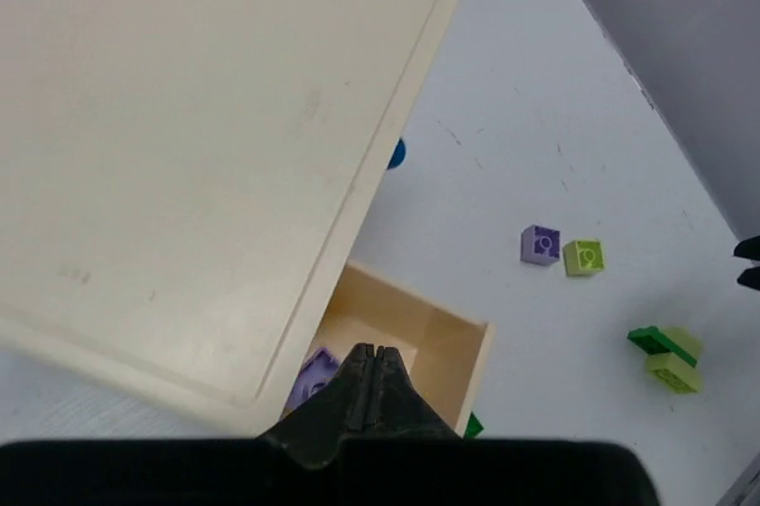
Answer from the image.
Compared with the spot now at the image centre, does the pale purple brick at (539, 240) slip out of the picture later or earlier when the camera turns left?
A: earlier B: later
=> A
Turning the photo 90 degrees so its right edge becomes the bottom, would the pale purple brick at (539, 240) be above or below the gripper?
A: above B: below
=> B
